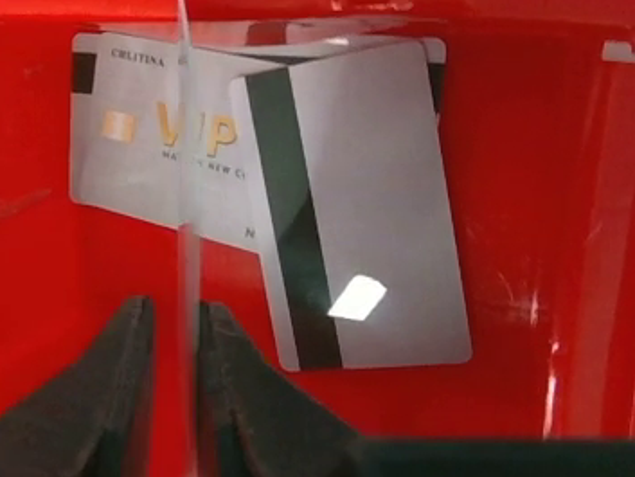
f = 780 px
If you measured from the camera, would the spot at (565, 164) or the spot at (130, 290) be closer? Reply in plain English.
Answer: Of the spot at (565, 164) and the spot at (130, 290), the lower depth value goes to the spot at (565, 164).
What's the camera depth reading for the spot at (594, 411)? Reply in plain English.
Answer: The spot at (594, 411) is at a depth of 17.3 centimetres.
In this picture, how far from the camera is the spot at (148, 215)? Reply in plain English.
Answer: The camera is separated from the spot at (148, 215) by 23.0 centimetres.
